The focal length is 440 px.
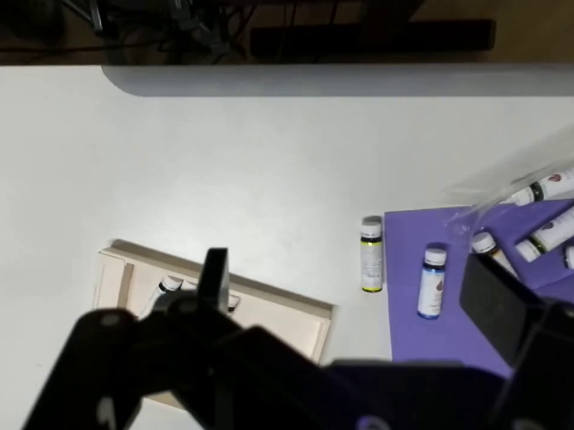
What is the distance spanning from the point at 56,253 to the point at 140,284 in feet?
0.389

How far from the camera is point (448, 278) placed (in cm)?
50.9

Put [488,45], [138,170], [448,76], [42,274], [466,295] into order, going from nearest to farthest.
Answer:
[466,295]
[448,76]
[138,170]
[42,274]
[488,45]

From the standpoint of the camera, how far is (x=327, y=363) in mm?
544

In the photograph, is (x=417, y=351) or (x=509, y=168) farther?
(x=417, y=351)

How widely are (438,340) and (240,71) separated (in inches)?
15.21

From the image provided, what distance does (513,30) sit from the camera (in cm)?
109.4

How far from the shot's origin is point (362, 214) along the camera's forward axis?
0.502 meters

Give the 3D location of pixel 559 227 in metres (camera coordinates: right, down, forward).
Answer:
(0.279, 0.013, 0.465)

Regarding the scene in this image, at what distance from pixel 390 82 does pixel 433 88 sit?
1.78 inches

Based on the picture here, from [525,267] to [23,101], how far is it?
0.606 m

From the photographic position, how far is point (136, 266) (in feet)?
1.748

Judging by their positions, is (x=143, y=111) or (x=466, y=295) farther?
(x=143, y=111)

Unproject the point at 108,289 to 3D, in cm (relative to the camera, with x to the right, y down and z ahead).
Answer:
(-21.5, 9.1, 51.9)

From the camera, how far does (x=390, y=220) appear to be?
0.501 meters

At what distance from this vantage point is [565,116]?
46.3 cm

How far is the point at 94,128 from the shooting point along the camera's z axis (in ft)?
1.665
